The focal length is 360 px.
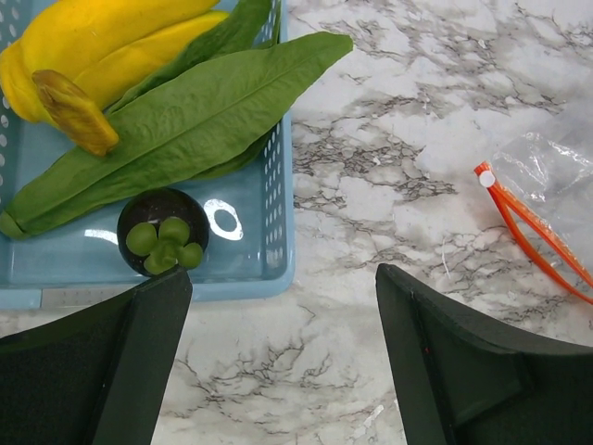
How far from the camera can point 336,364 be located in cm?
31.1

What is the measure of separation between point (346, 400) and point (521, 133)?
1.116ft

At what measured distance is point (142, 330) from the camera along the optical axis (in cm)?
10.2

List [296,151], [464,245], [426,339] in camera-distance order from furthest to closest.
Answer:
[464,245], [296,151], [426,339]

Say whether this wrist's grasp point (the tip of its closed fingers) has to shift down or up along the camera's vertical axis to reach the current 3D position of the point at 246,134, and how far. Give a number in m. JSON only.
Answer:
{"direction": "up", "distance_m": 0.084}

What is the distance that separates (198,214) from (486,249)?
0.283m

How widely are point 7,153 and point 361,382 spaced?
335 mm

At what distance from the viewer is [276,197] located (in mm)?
264

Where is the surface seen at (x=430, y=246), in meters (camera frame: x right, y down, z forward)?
(0.126, 0.018, 0.351)

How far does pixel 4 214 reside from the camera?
0.246 metres

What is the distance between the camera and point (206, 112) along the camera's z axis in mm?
244

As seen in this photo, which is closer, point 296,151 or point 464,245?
point 296,151

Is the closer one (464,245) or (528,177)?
(464,245)

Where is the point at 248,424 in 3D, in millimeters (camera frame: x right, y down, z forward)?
(-41, 157, 288)

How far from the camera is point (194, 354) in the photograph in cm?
28.7

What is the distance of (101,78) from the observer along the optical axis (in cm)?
26.3

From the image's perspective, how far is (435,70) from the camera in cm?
38.9

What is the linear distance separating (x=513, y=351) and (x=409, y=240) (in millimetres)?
295

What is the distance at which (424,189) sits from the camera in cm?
36.1

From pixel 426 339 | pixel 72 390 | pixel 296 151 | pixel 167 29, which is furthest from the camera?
pixel 296 151

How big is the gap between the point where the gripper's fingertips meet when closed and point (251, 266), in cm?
16.3

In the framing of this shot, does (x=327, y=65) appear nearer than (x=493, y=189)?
Yes

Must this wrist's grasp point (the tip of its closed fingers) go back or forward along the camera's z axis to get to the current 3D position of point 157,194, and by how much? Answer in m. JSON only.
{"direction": "forward", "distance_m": 0.102}

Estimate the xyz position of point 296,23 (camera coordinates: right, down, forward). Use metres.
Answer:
(-0.003, -0.204, 0.361)

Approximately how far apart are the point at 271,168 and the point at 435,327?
21.2 centimetres

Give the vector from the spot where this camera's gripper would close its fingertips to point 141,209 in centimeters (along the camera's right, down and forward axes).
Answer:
(-9.9, -3.1, 9.2)
